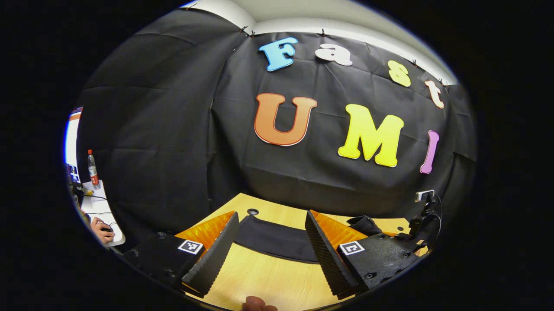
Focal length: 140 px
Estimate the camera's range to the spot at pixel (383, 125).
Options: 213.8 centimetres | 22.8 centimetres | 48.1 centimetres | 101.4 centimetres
48.1 centimetres
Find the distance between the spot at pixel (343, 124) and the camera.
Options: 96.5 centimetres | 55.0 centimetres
55.0 centimetres
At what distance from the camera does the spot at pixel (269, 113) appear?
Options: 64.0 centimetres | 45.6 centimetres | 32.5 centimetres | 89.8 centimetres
64.0 centimetres
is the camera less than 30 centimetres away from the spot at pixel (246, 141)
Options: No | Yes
No
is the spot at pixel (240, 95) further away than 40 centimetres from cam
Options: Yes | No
Yes
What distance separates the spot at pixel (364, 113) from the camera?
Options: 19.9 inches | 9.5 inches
19.9 inches
